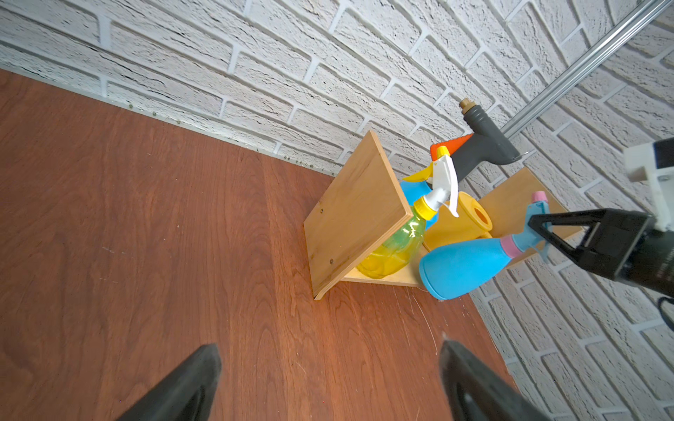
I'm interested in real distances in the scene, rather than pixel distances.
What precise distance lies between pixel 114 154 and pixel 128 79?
147 mm

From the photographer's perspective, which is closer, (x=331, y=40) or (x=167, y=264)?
(x=167, y=264)

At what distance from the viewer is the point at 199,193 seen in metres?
0.397

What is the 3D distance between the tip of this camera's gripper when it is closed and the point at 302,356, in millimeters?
281

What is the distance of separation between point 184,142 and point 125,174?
0.118 metres

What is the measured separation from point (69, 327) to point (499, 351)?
2.853 ft

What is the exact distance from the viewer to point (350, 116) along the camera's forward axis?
0.561 metres

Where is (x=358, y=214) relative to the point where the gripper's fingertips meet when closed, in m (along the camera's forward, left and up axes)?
(0.241, -0.038, 0.054)

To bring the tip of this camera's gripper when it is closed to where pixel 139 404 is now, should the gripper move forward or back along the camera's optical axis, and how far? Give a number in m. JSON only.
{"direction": "back", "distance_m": 0.032}

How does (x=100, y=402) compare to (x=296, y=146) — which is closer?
(x=100, y=402)

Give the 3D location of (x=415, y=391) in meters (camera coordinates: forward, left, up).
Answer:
(0.406, -0.143, -0.280)

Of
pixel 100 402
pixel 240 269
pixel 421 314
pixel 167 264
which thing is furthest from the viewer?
pixel 421 314

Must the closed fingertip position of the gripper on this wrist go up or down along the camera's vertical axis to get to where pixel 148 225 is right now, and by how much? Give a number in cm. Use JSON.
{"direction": "up", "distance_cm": 4.0}

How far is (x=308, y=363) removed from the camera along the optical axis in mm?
338

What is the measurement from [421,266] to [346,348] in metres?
0.195

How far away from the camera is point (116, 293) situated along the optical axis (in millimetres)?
268

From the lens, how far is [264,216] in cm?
44.1

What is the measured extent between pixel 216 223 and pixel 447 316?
0.543 m

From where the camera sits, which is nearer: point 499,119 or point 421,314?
point 421,314

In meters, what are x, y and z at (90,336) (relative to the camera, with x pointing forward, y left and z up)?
(0.239, 0.245, -0.113)

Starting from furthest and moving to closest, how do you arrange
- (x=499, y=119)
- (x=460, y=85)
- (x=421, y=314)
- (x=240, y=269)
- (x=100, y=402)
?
(x=499, y=119)
(x=460, y=85)
(x=421, y=314)
(x=240, y=269)
(x=100, y=402)

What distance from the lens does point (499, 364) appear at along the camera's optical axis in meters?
0.568

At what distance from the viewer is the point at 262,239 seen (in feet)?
1.350

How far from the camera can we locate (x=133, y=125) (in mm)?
404

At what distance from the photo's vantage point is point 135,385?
23.6cm

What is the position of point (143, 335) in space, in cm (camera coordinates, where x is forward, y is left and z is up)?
(26.0, 20.7, -12.2)

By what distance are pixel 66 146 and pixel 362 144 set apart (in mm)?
415
